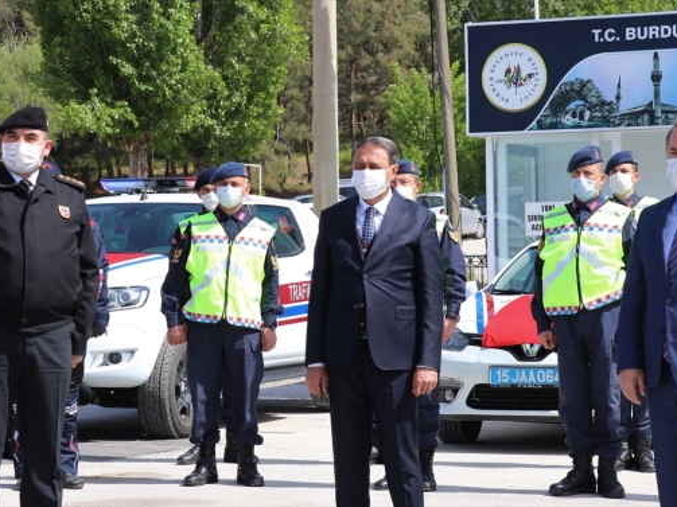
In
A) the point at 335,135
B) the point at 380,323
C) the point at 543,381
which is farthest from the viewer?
the point at 335,135

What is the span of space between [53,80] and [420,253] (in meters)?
44.9

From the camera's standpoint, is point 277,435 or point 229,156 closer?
point 277,435

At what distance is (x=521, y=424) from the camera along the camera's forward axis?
728 inches

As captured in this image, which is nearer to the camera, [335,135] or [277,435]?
[277,435]

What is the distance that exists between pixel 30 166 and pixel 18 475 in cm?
395

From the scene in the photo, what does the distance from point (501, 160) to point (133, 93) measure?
89.6 ft

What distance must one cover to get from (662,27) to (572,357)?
13945 mm

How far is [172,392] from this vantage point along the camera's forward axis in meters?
16.3

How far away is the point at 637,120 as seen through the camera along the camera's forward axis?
1035 inches

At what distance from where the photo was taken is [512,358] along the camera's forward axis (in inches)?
594

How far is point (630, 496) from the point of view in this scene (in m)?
12.5

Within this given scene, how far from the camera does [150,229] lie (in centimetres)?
1773

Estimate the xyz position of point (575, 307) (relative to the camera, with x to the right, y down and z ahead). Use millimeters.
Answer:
(1437, 327, 12832)

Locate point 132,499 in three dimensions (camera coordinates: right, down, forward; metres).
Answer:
(-1.22, 1.46, 12.58)

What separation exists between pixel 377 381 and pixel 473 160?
60598 mm

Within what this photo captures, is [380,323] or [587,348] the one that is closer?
[380,323]

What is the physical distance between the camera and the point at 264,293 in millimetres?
13790

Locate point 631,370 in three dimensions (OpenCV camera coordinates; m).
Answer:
(1.23, 0.49, 8.87)

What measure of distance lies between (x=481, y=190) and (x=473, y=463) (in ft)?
203

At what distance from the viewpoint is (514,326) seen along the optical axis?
15.3 meters

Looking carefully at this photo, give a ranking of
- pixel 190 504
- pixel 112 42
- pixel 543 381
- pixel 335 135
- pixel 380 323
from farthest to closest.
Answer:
pixel 112 42 → pixel 335 135 → pixel 543 381 → pixel 190 504 → pixel 380 323

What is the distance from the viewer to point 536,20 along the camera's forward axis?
88.5 feet
